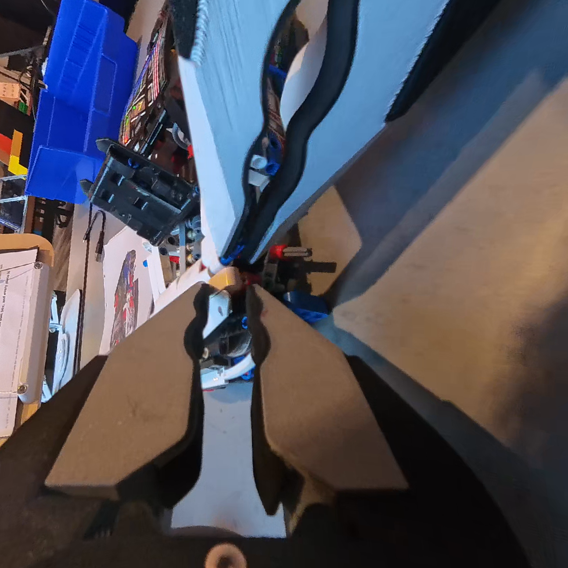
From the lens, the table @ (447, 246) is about 5.3 in away.
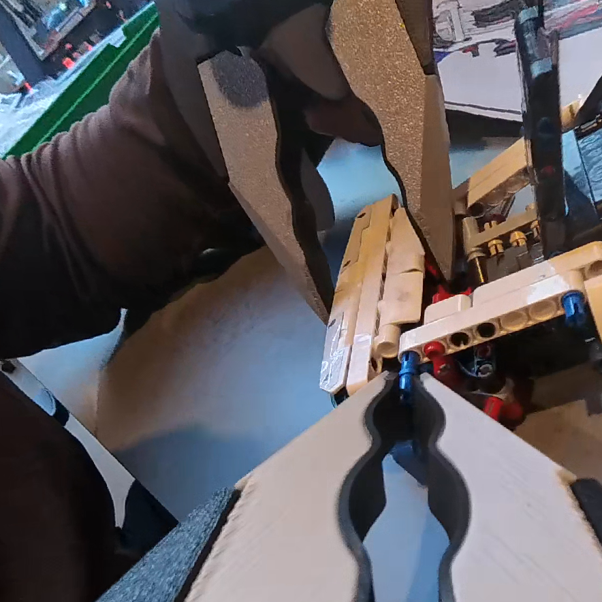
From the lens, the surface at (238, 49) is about 9.4 in away.
